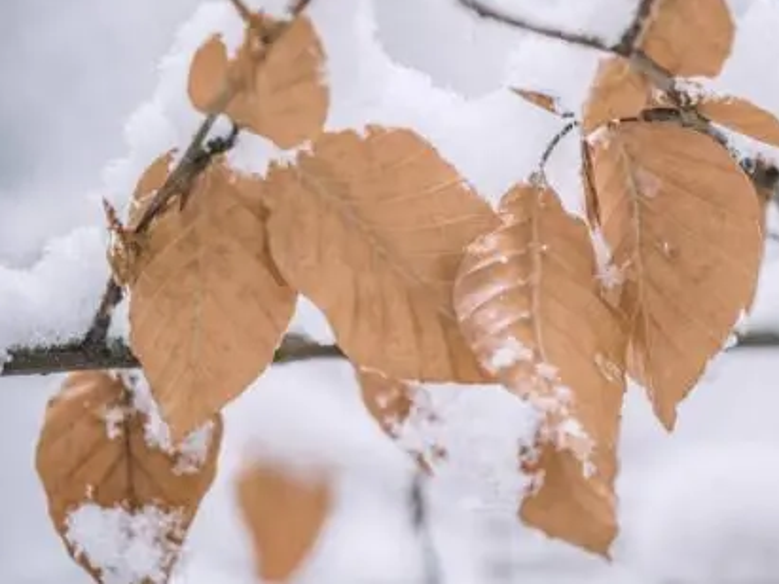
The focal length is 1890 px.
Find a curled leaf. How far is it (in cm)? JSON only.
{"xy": [677, 249], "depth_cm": 37.9}
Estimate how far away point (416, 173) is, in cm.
38.3
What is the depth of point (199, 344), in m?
0.381
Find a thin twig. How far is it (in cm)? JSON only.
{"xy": [199, 137], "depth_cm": 38.2}
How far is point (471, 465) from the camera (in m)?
0.468
